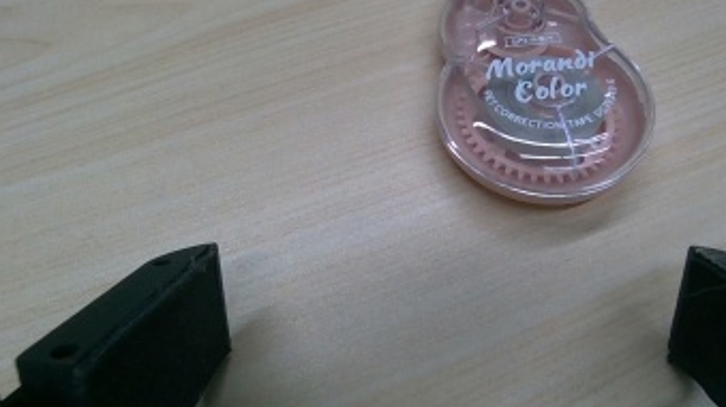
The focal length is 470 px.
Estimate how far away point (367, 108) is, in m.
0.125
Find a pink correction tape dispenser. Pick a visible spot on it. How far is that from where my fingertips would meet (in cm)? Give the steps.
Where the fingertips would meet: at (448, 271), depth ≈ 11.4 cm
Pink correction tape dispenser: at (547, 106), depth ≈ 10.3 cm
Ahead = object depth - fingertip depth = 10.3 - 11.4 = -1.1 cm
Right of the fingertips ≈ 2.1 cm
Down from the fingertips ≈ -3.7 cm
Distance = √(ahead² + right² + down²) = √((-1.1)² + 2.1² + (-3.7)²) = 4.4 cm
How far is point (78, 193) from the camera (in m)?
0.113
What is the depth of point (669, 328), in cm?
9.8
